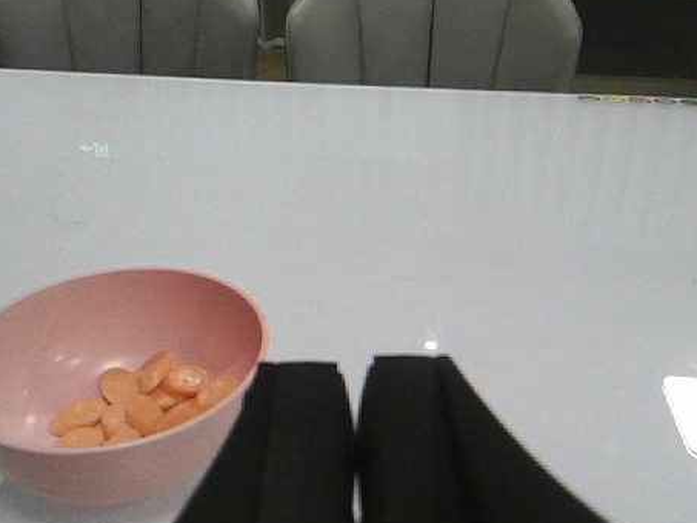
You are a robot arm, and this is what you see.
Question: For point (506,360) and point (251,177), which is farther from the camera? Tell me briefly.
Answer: Point (251,177), it's more distant.

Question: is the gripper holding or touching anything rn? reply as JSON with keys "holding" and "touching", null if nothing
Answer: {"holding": null, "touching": null}

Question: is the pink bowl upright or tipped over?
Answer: upright

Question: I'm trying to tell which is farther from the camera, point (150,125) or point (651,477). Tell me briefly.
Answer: Point (150,125), it's more distant.

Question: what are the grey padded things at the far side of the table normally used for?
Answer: They look like chairs, which are for sitting on.

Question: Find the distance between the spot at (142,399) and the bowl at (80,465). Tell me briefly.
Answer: Somewhere around 8.5 centimeters.

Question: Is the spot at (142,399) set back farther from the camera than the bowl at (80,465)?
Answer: yes

